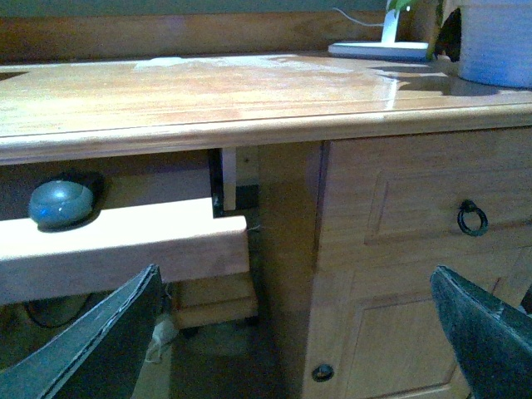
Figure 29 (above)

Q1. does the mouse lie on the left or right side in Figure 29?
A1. left

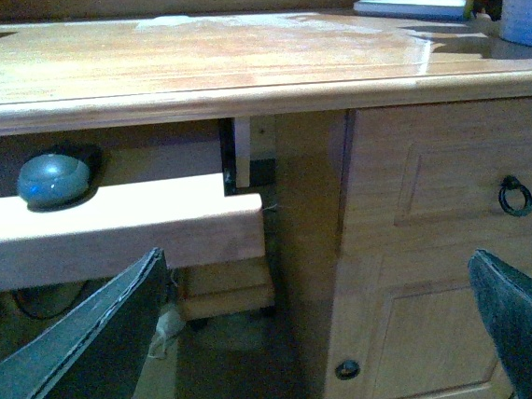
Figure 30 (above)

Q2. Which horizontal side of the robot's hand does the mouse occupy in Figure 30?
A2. left

